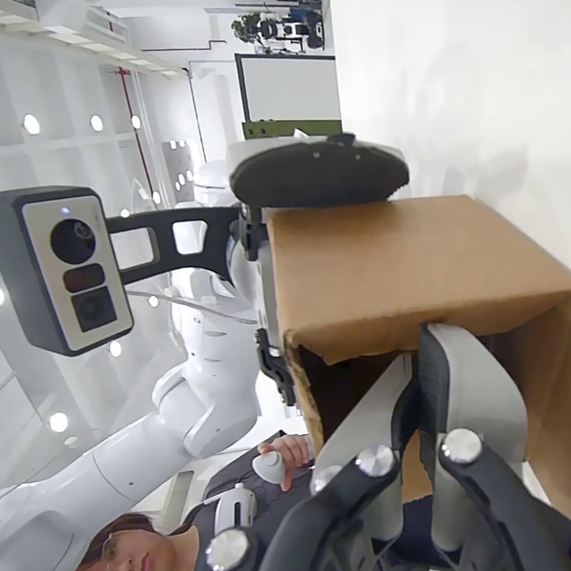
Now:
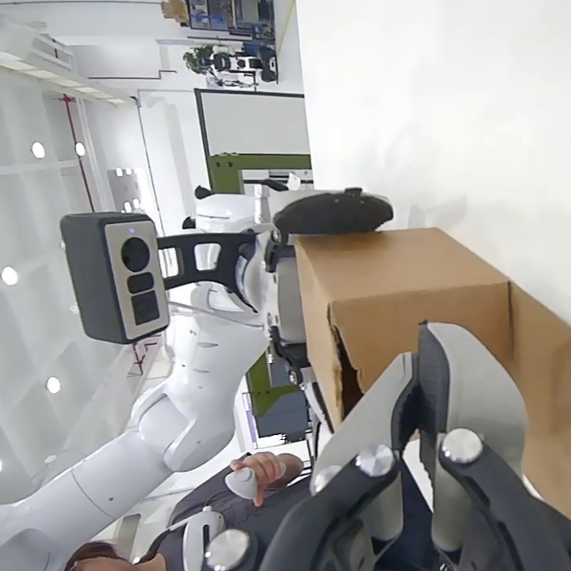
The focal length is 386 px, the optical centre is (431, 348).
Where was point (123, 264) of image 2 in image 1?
[54, 254]
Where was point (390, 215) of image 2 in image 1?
[405, 177]
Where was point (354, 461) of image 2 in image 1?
on the gripper
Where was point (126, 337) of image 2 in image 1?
[69, 346]
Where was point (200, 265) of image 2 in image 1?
[183, 248]
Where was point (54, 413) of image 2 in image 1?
[116, 375]
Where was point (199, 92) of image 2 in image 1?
[239, 57]
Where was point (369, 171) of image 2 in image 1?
[398, 123]
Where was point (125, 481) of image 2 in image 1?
[145, 466]
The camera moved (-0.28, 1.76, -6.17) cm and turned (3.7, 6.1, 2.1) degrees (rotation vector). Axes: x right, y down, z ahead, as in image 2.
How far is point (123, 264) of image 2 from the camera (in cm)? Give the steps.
Match in image 1: (54, 254)
Lens distortion: too large to triangulate
Depth ≈ 18.4 cm
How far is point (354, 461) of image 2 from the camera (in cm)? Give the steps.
Match in image 1: it moves with the camera, so can't triangulate
Depth ≈ 8.4 cm
